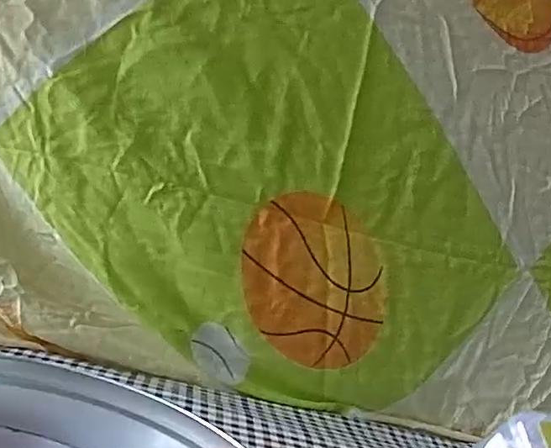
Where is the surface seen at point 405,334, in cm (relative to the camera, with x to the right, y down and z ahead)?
(13.2, 10.1, 49.7)

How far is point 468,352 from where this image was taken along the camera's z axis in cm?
52.0

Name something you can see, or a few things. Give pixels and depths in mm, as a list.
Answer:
- wrinkled green-and-cream basketball-print cloth (183, 118): 427 mm

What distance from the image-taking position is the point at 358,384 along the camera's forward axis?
19.59 inches

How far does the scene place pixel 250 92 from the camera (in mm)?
437

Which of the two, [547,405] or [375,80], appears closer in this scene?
[375,80]

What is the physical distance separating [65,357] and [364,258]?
29.9 centimetres

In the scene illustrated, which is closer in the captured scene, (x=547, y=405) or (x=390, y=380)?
(x=390, y=380)

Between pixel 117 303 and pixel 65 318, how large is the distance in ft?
0.17

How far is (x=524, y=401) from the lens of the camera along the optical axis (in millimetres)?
547

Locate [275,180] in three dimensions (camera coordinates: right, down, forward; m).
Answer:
(0.001, -0.038, 0.450)

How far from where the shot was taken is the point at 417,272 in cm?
49.3

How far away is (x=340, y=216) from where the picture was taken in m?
0.47

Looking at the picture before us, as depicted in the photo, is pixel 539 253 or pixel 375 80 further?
pixel 539 253

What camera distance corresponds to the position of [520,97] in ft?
1.69

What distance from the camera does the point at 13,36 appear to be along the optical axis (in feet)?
1.26

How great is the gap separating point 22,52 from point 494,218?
0.47 m

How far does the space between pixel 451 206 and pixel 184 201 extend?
260 mm
